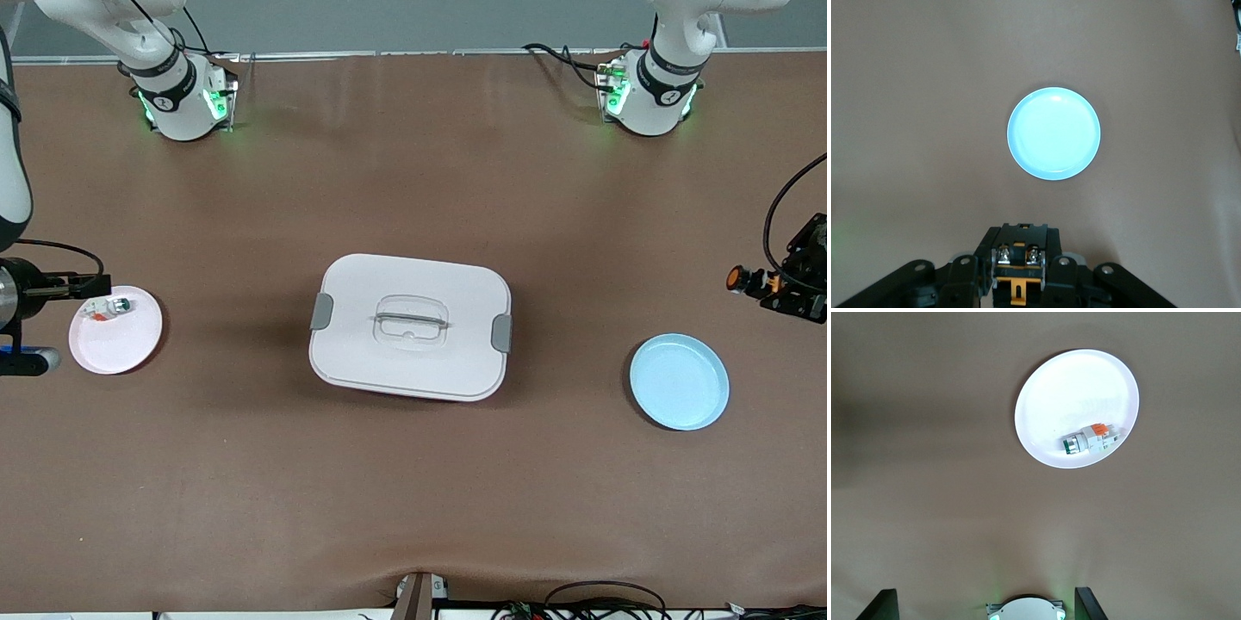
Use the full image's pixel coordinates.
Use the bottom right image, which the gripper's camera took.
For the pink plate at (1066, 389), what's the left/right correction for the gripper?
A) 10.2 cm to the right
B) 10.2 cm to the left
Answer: A) 10.2 cm to the right
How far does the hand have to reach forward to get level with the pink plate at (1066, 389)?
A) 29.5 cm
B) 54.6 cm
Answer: A) 29.5 cm
